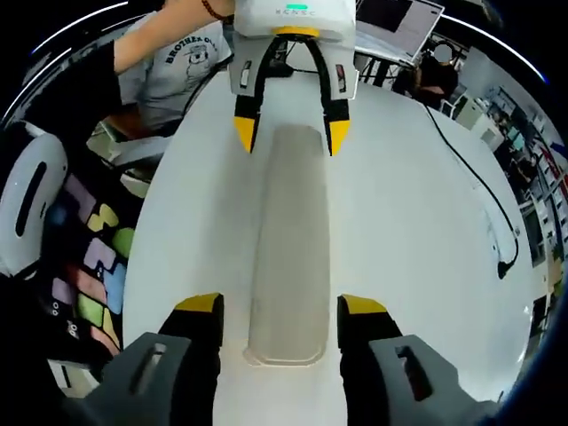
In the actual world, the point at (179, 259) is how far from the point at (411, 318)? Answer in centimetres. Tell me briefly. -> Roughly 24.0 centimeters.
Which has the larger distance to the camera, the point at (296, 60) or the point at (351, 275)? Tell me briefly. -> The point at (296, 60), I'd say.
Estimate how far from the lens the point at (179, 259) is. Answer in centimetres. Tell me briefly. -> I'd say 15.5 centimeters.
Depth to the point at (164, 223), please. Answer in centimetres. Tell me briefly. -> Roughly 17.1 centimeters from the viewpoint.
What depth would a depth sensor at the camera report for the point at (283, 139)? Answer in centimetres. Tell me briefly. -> It's roughly 19.7 centimeters from the lens.
